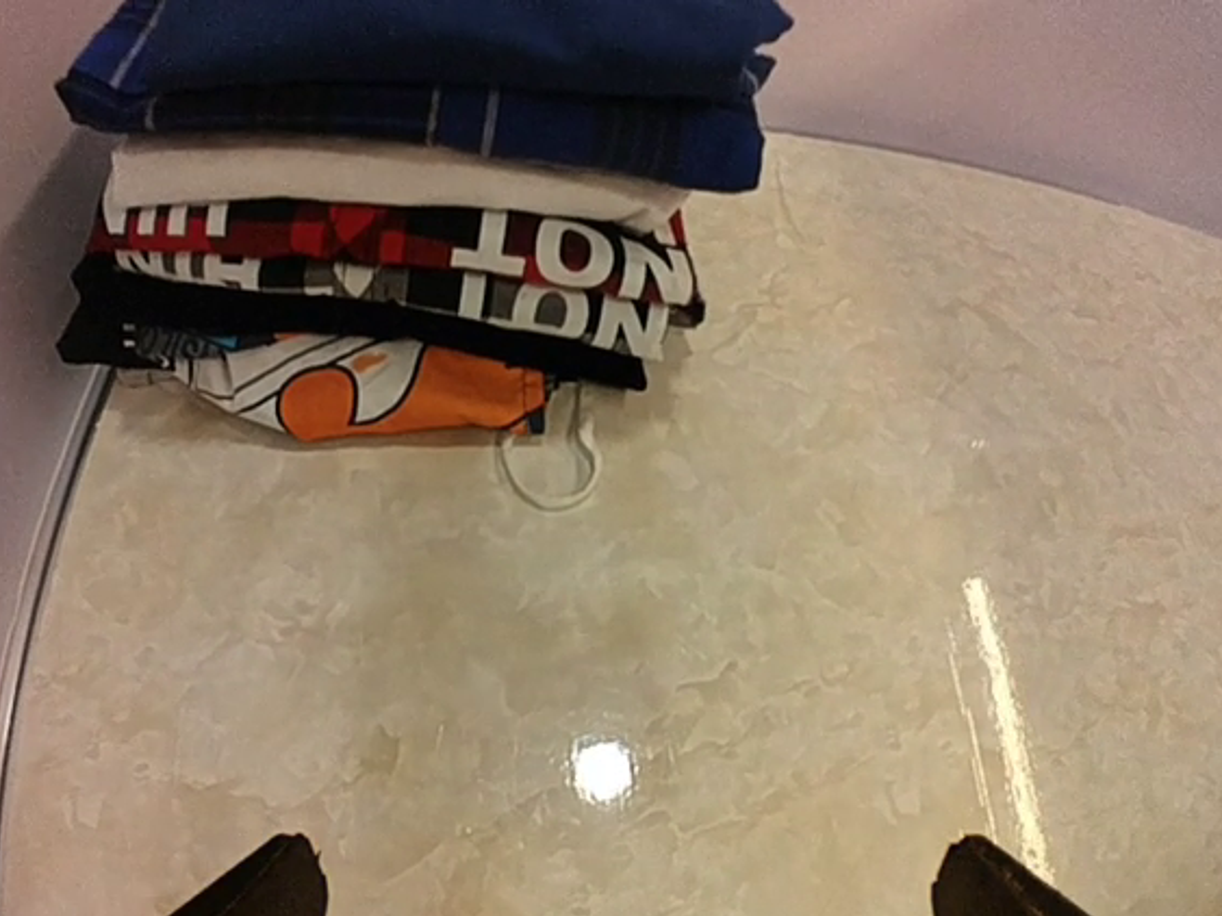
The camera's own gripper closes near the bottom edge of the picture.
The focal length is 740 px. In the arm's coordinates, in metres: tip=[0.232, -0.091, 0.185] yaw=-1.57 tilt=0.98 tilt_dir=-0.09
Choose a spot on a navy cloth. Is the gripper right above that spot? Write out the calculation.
Navy cloth: pixel (634, 48)
Going straight down, the gripper lands at: (560, 900)
Error right in the picture ≈ 0.001 m
Error up in the picture ≈ 0.233 m
Picture right, in the arm's axes = (cos(yaw), sin(yaw)) = (cos(-1.57), sin(-1.57)) = (0.001, -1.000)
Picture up, in the arm's axes = (-sin(yaw), cos(yaw)) = (1.000, 0.001)
Move = error right × picture right + error up × picture up = 0.001 × (0.001, -1.000) + 0.233 × (1.000, 0.001) = (0.233, -0.001) m
Target = tip + move = (0.232, -0.091) + (0.233, -0.001) = (0.465, -0.092) m
Distance to move = √(0.233² + (-0.001)²) = 0.233 m
Lined up (within 0.02 m)? 0.233 ≥ 0.02, so no
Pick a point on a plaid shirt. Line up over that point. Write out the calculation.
Plaid shirt: pixel (702, 146)
Going straight down, the gripper lands at: (560, 900)
Error right in the picture ≈ 0.033 m
Error up in the picture ≈ 0.245 m
Picture right, in the arm's axes = (cos(yaw), sin(yaw)) = (cos(-1.57), sin(-1.57)) = (0.001, -1.000)
Picture up, in the arm's axes = (-sin(yaw), cos(yaw)) = (1.000, 0.001)
Move = error right × picture right + error up × picture up = 0.033 × (0.001, -1.000) + 0.245 × (1.000, 0.001) = (0.245, -0.033) m
Target = tip + move = (0.232, -0.091) + (0.245, -0.033) = (0.477, -0.124) m
Distance to move = √(0.245² + (-0.033)²) = 0.247 m
Already lined up (within 0.02 m)? 0.247 ≥ 0.02, so no
